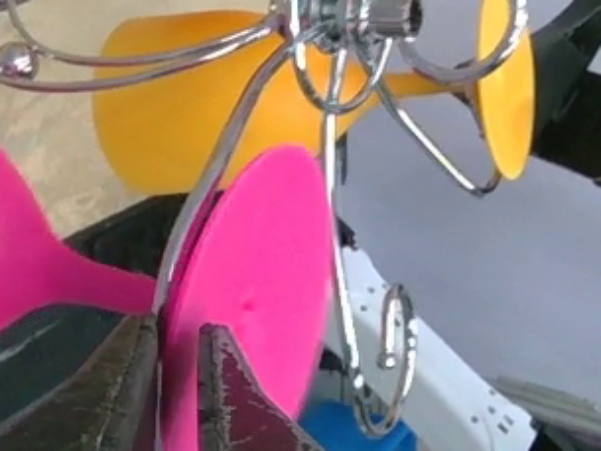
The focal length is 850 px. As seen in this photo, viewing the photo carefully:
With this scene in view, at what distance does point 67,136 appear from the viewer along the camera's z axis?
1.926 feet

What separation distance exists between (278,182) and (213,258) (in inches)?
0.95

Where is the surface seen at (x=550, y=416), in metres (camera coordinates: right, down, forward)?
(0.249, 0.192, 0.884)

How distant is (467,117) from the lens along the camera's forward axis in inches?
33.71

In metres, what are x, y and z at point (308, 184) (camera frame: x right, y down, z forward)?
(0.001, -0.009, 0.181)

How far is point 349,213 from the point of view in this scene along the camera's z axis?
3.188 ft

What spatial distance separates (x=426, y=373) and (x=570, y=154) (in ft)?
0.796

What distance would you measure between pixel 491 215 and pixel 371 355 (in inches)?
12.33

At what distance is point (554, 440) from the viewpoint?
64.2 centimetres

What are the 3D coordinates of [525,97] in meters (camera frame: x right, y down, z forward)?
(0.086, -0.050, 0.334)

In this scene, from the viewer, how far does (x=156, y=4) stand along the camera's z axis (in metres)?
0.641

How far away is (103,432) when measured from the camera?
0.090m

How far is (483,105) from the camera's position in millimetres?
296

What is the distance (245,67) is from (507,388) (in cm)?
67.9

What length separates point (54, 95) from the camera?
1.861 feet

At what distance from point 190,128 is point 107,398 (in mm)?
247

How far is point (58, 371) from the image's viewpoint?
2.037 ft

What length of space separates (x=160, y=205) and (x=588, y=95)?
36.6cm
